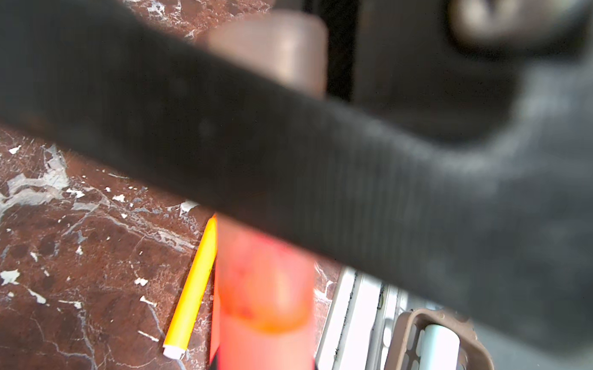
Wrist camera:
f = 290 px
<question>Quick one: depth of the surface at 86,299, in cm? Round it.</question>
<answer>19 cm</answer>
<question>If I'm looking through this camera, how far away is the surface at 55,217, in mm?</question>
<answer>199 mm</answer>
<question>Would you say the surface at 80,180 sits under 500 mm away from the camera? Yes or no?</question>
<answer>yes</answer>
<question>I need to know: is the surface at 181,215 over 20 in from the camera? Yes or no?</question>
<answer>no</answer>
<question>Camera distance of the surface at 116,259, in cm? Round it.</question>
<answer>21 cm</answer>
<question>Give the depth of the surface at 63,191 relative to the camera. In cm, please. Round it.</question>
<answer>21 cm</answer>
